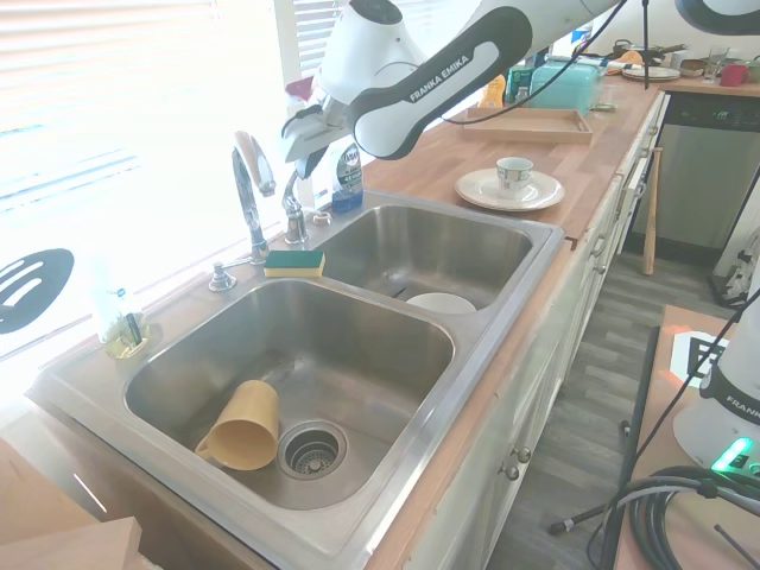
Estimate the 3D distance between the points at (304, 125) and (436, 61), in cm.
24.6
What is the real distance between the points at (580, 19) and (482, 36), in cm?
10.8
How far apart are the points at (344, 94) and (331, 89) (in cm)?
2.0
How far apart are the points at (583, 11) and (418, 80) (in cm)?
18.6
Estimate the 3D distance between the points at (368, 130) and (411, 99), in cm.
6.8
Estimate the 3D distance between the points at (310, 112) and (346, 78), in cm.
7.8
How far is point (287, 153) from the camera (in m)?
0.724
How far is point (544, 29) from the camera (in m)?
0.503
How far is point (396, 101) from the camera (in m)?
0.572
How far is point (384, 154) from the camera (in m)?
0.623
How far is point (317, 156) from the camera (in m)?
0.829
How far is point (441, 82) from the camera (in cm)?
54.3
